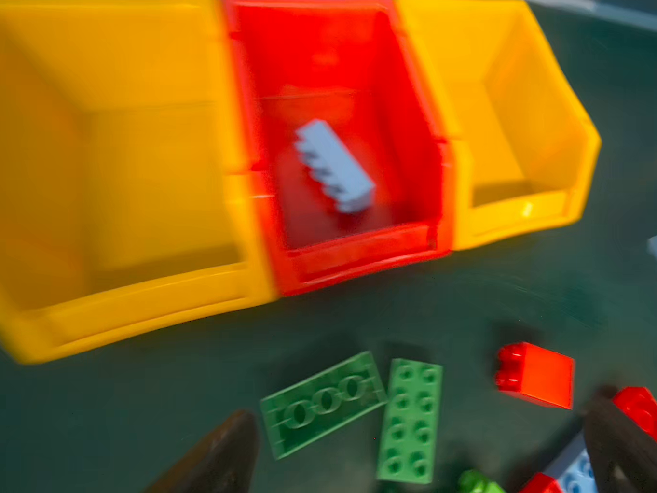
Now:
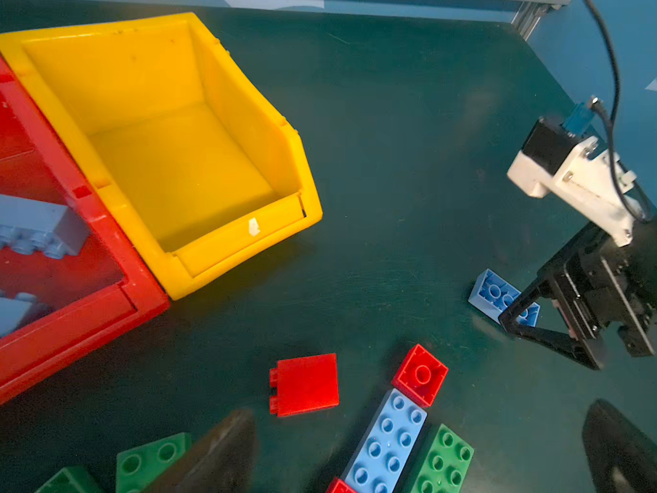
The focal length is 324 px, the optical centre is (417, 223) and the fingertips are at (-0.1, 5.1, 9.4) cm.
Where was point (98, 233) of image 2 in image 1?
[441, 176]
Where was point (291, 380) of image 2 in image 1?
[533, 365]
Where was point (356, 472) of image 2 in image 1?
[569, 482]
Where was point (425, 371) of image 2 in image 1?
[648, 418]
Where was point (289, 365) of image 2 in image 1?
[533, 350]
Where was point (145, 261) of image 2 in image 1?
[454, 210]
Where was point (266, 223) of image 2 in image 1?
[536, 210]
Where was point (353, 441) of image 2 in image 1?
[556, 447]
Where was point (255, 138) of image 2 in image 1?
[538, 127]
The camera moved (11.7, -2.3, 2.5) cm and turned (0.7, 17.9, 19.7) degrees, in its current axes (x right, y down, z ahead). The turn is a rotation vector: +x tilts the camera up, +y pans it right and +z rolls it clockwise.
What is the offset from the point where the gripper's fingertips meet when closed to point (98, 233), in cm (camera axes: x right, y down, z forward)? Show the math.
Same point in image 1: (441, 176)
Lens distortion: small
Corrected for the turn = (441, 176) rotated by (-0.7, -17.9, -19.7) degrees = (323, 191)
Shift in x = 323 − 98 = 225 px
Pixels from centre = 323 − 417 = -94 px
Depth = (focal length × move right − pixels from centre × move ahead) / shift = (324 × 11.7 − (-94) × 2.5) / 225 = (3790.8 − (-235)) / 225 = 4025.8 / 225 = 17.9 cm
Right of the camera ≈ -17.7 cm
Down from the camera ≈ 0.4 cm
Offset = (right, down, depth) − fingertips = (-17.7, 0.4, 17.9) − (-0.1, 5.1, 9.4) = (-17.6, -4.7, 8.5) cm
Would closing now pinch that exact spot? no
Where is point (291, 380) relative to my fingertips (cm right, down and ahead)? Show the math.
Same point in image 1: (533, 365)
Lens distortion: small
Corrected for the turn = (533, 365) rotated by (-0.7, -17.9, -19.7) degrees = (467, 331)
Shift in x = 467 − 291 = 176 px
Pixels from centre = 467 − 417 = 50 px
Depth = (focal length × move right − pixels from centre × move ahead) / shift = (324 × 11.7 − 50 × 2.5) / 176 = (3790.8 − 125) / 176 = 3665.8 / 176 = 20.8 cm
Right of the camera ≈ -8.1 cm
Down from the camera ≈ 9.4 cm
Offset = (right, down, depth) − fingertips = (-8.1, 9.4, 20.8) − (-0.1, 5.1, 9.4) = (-8.0, 4.3, 11.4) cm
Would closing now pinch that exact spot? no
